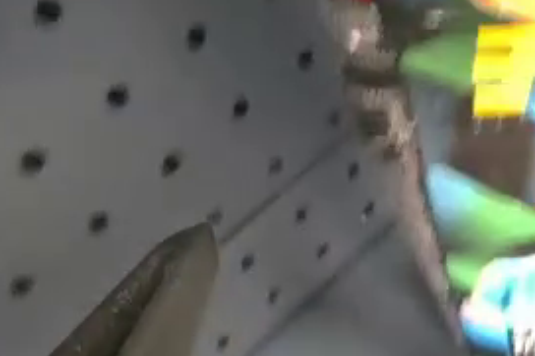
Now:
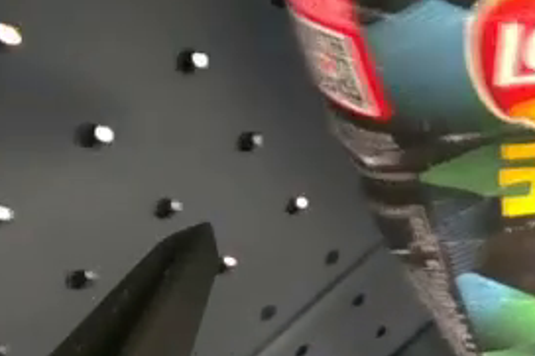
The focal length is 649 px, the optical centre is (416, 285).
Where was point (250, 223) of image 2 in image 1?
[199, 119]
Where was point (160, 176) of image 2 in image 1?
[112, 59]
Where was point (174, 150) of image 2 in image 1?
[126, 33]
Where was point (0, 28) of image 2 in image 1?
out of view
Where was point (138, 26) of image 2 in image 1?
out of view
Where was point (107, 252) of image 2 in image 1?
[59, 134]
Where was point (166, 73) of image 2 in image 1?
out of view
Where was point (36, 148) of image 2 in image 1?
out of view
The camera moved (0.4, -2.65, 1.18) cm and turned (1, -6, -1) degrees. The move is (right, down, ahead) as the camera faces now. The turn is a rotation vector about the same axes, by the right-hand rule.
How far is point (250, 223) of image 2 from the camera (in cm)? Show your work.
In image 1: (199, 119)
Lens distortion: small
With the camera's turn undone = (199, 119) rotated by (-1, 6, 1) degrees = (276, 132)
Parallax in y = 132 - 223 = -91 px
Pixels from centre = 132 - 285 = -153 px
Depth = (focal length * move down - pixels from centre * move ahead) / parallax = (649 * (-2.65) - (-153) * 1.18) / (-91) = (-1719.85 - (-180.54)) / (-91) = -1539.31 / (-91) = 16.9 cm
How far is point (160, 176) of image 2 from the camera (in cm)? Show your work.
In image 1: (112, 59)
Lens distortion: small
With the camera's turn undone = (112, 59) rotated by (-1, 6, 1) degrees = (196, 76)
Parallax in y = 76 - 176 = -100 px
Pixels from centre = 76 - 285 = -209 px
Depth = (focal length * move down - pixels from centre * move ahead) / parallax = (649 * (-2.65) - (-209) * 1.18) / (-100) = (-1719.85 - (-246.62)) / (-100) = -1473.23 / (-100) = 14.7 cm
